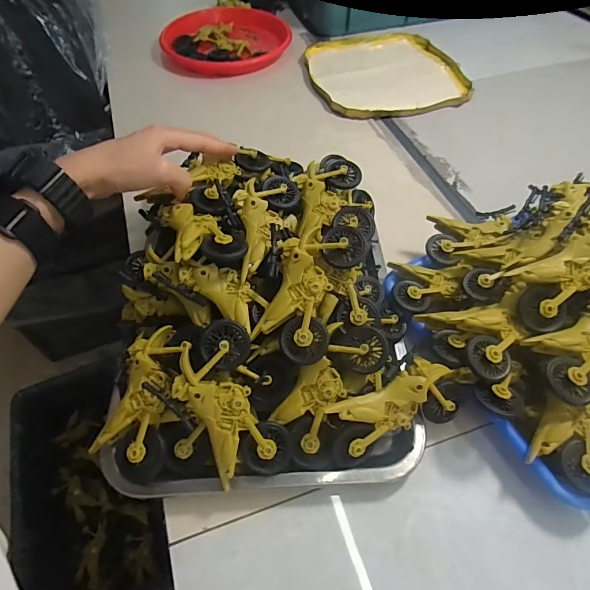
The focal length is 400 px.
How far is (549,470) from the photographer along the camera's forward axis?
30.3 centimetres

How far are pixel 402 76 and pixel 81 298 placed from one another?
36.85 inches

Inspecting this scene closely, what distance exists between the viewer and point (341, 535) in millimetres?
300

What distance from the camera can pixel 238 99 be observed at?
0.657 meters

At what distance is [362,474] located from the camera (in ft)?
1.034

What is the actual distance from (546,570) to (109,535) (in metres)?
0.796

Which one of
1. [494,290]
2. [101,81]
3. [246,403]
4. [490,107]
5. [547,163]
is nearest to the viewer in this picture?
[246,403]

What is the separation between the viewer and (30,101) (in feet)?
2.266

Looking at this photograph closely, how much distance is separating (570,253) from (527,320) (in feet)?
0.213

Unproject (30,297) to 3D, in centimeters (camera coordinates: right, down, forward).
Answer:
(-61.0, 0.6, 92.3)

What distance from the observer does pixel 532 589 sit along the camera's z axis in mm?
283

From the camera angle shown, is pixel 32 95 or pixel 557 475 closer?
pixel 557 475

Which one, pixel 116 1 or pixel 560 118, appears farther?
pixel 116 1

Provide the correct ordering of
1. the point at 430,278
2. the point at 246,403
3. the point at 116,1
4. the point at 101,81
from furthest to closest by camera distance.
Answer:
the point at 116,1
the point at 101,81
the point at 430,278
the point at 246,403

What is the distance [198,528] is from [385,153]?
0.509 metres

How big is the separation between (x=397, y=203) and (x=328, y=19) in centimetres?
49.7

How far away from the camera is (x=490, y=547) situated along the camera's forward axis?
0.975ft

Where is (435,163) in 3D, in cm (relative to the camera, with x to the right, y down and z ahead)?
(19.9, -18.8, 56.7)

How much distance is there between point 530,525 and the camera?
1.005ft

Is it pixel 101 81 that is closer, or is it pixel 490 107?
pixel 490 107

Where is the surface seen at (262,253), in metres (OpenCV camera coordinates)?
(-0.028, -0.036, 0.348)

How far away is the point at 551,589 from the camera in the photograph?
0.283 metres

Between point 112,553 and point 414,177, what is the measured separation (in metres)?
0.877
